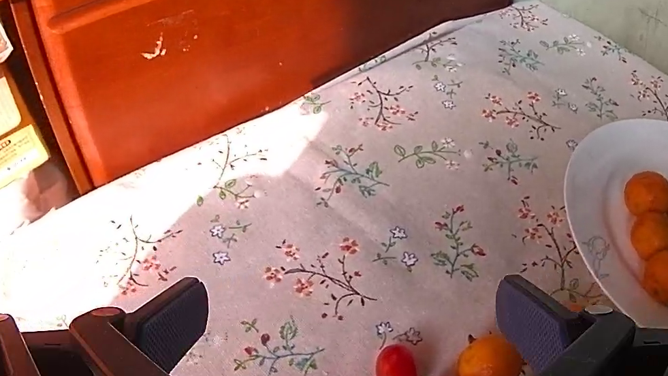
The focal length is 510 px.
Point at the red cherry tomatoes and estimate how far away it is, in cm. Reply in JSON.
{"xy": [397, 370], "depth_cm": 21.8}
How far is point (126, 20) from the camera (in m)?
0.260
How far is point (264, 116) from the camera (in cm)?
35.5
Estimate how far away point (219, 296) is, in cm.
25.5
